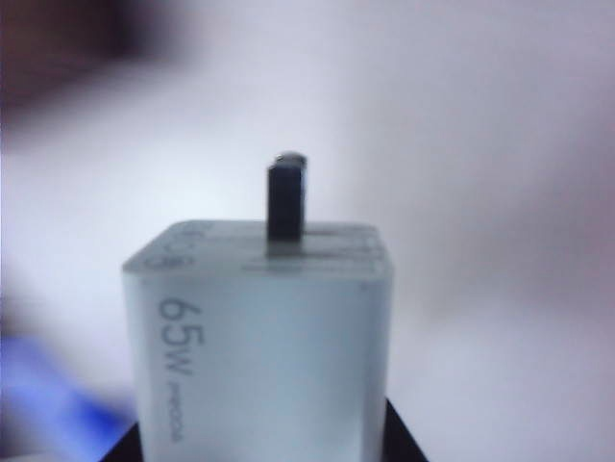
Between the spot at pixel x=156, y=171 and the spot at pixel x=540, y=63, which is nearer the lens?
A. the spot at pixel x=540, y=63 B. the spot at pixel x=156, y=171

A

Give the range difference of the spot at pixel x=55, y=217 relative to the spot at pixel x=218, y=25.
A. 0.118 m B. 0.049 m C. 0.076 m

A

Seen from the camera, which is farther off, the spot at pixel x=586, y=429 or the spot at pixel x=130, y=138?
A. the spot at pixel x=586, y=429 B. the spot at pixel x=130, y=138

B

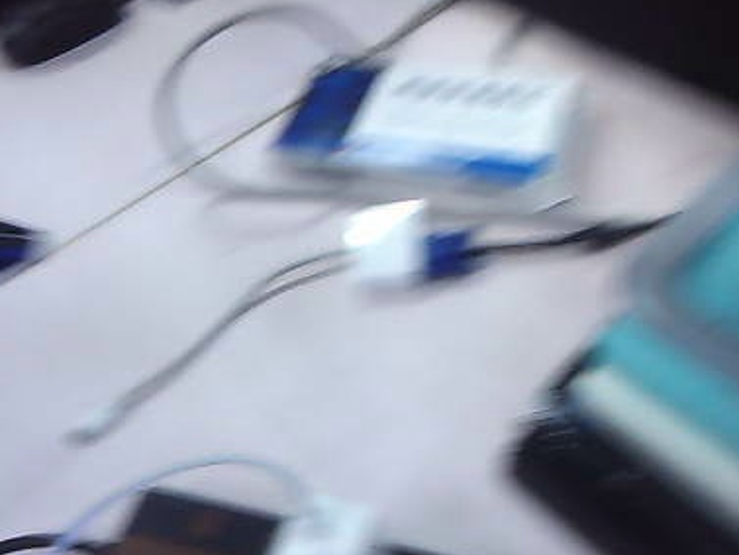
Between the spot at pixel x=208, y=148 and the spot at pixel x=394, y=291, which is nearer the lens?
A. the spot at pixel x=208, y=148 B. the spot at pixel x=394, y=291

B

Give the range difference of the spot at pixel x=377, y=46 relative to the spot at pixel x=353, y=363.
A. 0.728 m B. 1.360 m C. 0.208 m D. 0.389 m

C

